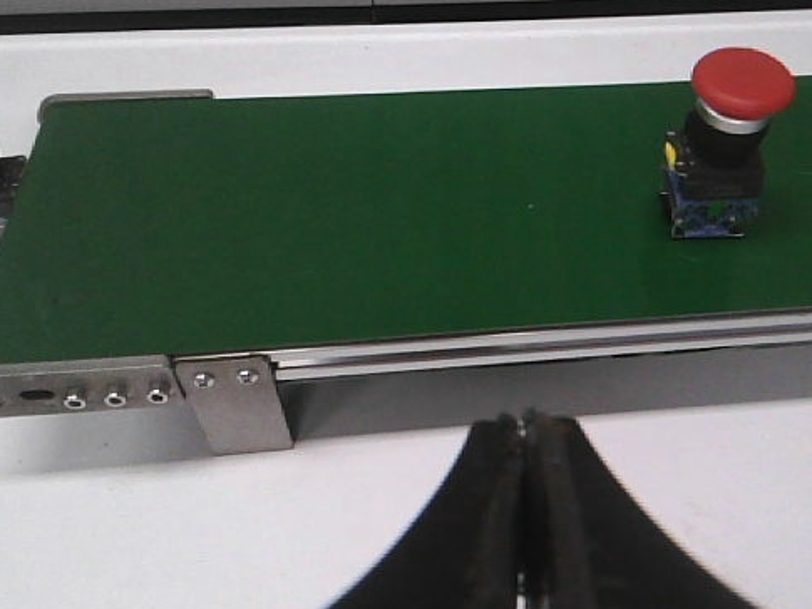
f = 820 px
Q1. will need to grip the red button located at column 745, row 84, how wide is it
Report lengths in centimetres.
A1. 3.8 cm

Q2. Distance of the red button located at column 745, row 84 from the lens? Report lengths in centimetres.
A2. 31.4 cm

